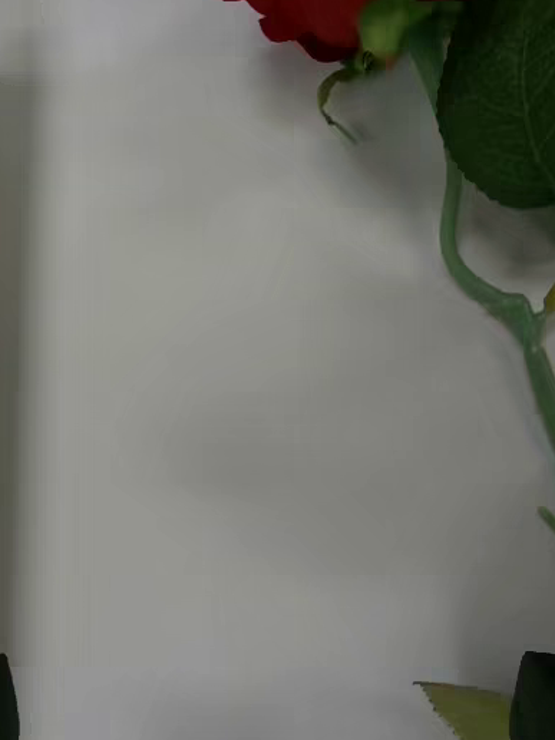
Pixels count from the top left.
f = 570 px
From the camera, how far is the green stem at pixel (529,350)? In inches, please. About 6.1 in from the camera.
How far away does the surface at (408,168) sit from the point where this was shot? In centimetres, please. Estimated at 17.2 cm.
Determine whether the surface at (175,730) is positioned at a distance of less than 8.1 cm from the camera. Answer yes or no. no
